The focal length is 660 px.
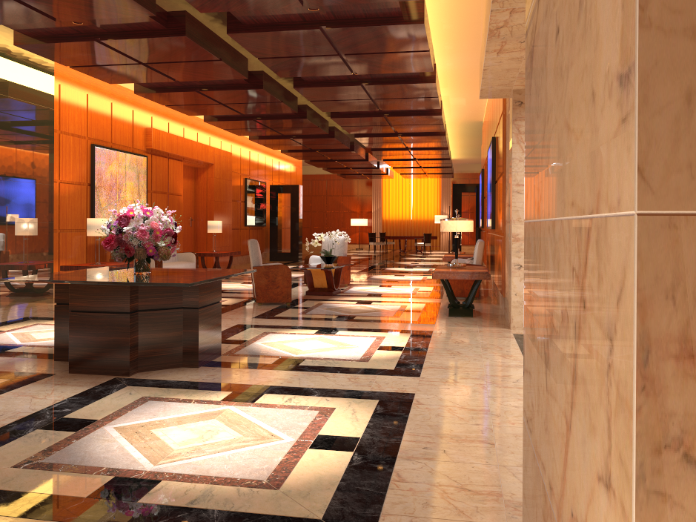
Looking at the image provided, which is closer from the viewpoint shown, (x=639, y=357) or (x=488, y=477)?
(x=639, y=357)

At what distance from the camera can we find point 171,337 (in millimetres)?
5380

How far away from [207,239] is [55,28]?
32.1 ft

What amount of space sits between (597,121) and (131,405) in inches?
157

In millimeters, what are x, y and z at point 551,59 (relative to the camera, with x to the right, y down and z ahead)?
(436, -430, 1392)

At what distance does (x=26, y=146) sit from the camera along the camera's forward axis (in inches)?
377

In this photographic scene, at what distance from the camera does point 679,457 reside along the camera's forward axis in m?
0.73

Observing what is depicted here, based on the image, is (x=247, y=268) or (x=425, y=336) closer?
(x=425, y=336)

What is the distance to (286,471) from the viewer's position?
320cm

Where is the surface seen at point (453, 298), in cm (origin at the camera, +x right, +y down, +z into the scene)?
(147, 52, 920)

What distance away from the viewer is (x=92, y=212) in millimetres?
11395

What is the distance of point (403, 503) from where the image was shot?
285cm

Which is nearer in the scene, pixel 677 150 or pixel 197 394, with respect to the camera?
pixel 677 150

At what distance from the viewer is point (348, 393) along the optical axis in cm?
466

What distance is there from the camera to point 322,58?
322 inches

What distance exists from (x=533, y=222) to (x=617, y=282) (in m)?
0.98

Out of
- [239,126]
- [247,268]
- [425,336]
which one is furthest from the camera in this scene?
[247,268]

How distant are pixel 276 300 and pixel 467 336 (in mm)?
3431

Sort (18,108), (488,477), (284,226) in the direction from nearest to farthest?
1. (488,477)
2. (18,108)
3. (284,226)

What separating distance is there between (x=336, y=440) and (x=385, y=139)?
42.6 feet

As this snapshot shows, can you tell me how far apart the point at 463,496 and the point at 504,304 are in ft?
19.8

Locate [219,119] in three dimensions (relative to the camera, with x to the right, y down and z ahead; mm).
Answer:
(-2621, -2868, 13173)

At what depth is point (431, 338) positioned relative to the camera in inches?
273
